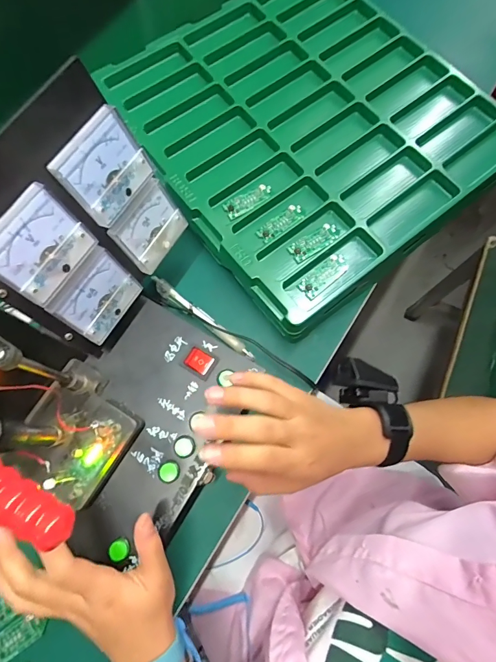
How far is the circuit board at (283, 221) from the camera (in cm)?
41.2
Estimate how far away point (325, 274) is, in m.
0.389
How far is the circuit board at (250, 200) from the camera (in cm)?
41.9
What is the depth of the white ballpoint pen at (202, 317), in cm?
41.2
